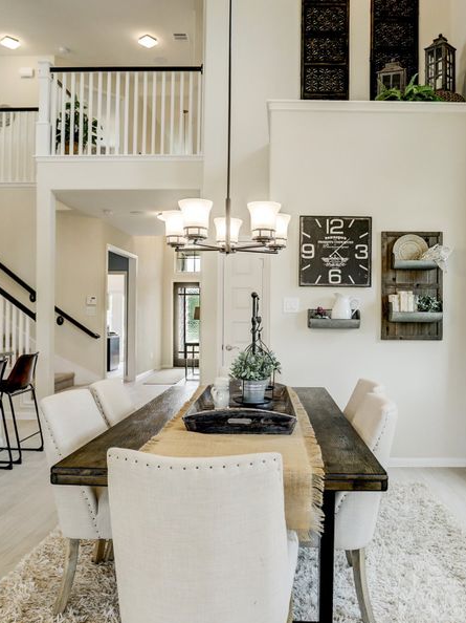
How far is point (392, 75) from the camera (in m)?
4.750
